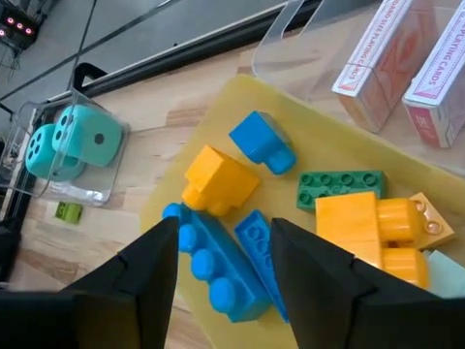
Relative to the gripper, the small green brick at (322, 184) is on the right.
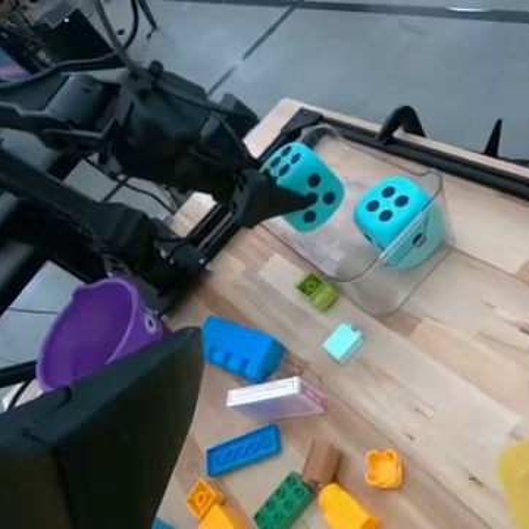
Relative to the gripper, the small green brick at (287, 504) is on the left.
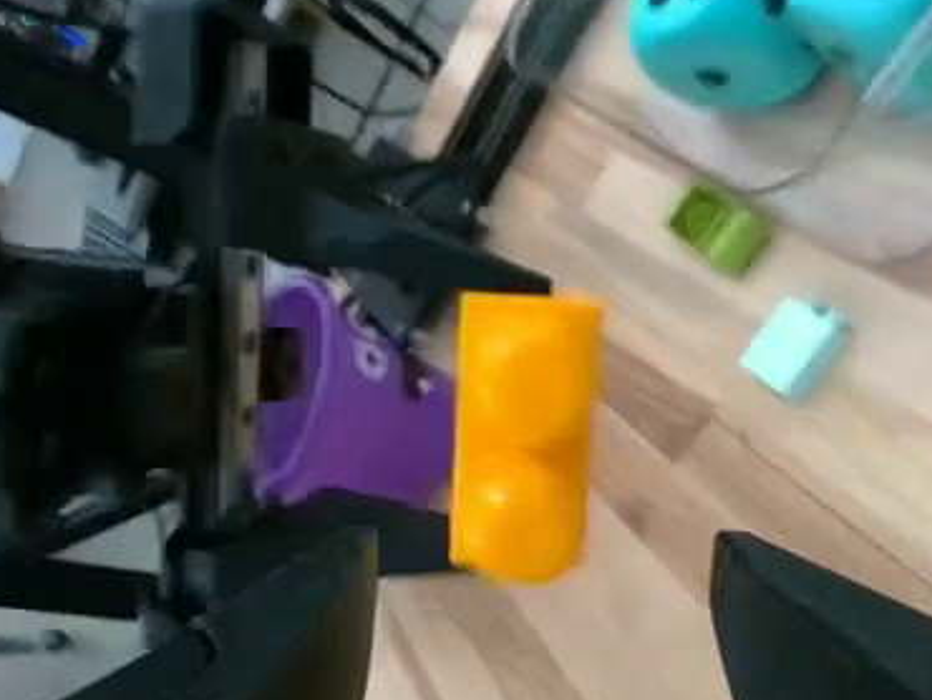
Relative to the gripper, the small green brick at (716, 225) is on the right.
